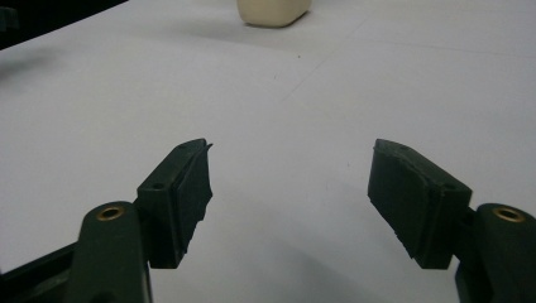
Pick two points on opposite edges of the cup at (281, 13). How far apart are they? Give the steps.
Physical size ≈ 8.4 cm
Edge pixels: (239, 13), (305, 13)
Apparent size = 305 - 239 = 66 px
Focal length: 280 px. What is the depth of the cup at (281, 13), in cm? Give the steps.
Depth = focal length · physical size / apparent size = 280 · 8.4 / 66 = 35.6 cm
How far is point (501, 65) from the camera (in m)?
0.22
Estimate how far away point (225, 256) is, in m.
0.14
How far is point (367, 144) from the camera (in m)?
0.18
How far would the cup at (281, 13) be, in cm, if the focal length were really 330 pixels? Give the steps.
Depth = focal length · physical size / apparent size = 330 · 8.4 / 66 = 42.0 cm
